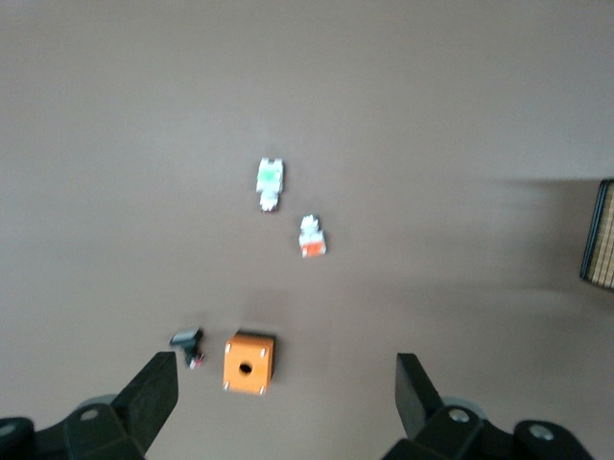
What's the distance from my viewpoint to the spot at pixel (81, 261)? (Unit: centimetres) Somewhere near 67.3 centimetres.
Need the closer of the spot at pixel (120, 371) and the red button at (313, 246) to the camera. I'd say the red button at (313, 246).
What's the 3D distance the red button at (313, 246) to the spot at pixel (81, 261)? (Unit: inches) Roughly 17.0 inches in a straight line.
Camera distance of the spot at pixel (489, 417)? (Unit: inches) I'd say 24.3 inches.
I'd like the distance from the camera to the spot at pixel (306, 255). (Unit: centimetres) I'd say 62.2 centimetres.
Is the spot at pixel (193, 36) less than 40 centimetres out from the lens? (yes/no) no
